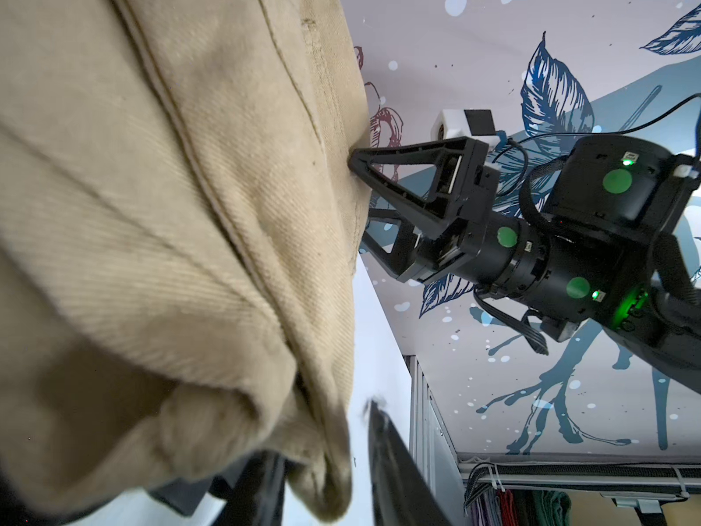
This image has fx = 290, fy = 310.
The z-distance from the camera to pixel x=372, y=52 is 0.36 meters.
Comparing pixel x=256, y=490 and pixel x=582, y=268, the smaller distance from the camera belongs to pixel x=256, y=490.
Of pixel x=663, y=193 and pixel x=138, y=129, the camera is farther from pixel x=663, y=193.
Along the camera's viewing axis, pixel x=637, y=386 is 0.50 meters out.
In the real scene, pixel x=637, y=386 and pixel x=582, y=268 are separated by 0.43 meters, point to point.
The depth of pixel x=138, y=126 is 0.06 meters.
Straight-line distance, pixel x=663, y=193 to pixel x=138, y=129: 0.29 meters.
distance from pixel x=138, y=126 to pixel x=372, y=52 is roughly 0.37 meters
